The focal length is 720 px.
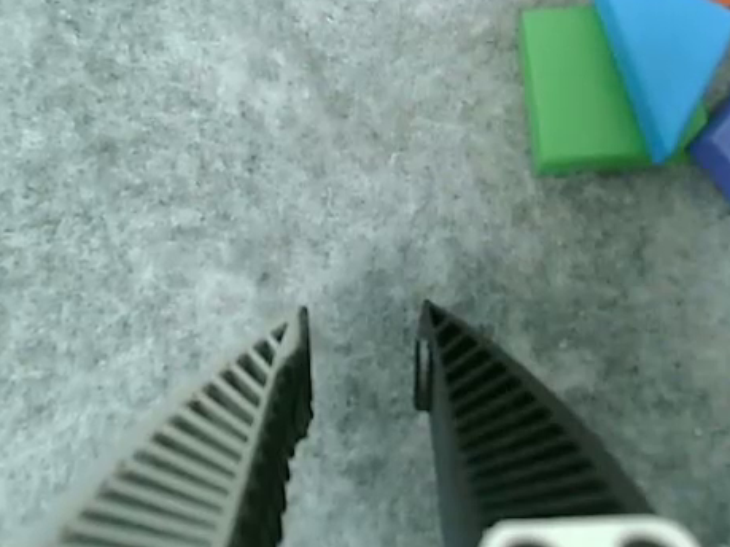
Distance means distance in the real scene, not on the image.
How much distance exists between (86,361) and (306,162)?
6.1 centimetres

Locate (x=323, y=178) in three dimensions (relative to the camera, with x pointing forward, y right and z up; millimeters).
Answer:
(152, -9, 20)

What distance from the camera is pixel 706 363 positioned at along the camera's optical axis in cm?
14.1

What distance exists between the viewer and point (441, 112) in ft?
0.500

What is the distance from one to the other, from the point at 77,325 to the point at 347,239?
0.059m

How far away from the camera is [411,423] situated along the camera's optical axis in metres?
0.142

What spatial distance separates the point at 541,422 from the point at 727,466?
6.1 centimetres

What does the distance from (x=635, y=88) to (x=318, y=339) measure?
78 mm

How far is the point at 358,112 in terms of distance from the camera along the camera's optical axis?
0.506 ft

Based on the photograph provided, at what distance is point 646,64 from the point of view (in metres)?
0.132

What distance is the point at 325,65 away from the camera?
15.7 cm

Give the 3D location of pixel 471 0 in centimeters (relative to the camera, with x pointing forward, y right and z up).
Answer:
(15.7, 2.4, 6.1)

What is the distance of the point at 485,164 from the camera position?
0.492ft

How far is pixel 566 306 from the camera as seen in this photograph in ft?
0.472

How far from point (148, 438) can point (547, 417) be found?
2.14 inches

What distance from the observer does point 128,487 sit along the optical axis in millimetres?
90

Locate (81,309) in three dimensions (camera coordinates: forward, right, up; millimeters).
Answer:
(152, -59, -7)

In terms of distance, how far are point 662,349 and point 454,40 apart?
78 mm
